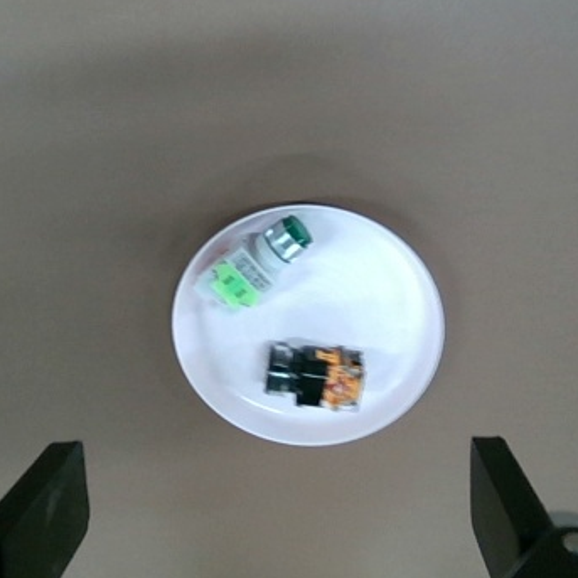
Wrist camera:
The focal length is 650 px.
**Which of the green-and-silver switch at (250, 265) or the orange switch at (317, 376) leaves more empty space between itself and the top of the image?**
the orange switch

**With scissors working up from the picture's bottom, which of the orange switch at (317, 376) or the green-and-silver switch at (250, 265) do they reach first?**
the orange switch

